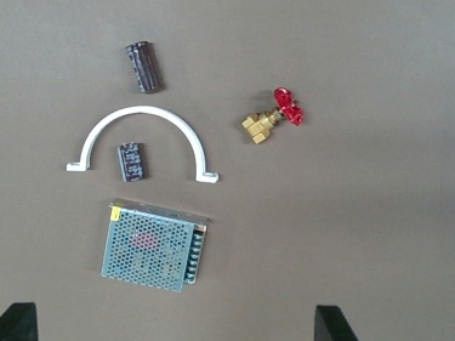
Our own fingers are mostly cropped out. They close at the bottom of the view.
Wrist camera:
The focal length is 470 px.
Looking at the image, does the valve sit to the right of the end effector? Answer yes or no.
yes

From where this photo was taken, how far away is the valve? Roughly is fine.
roughly 60 centimeters

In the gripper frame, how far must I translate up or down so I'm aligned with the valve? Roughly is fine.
up by 6 centimeters

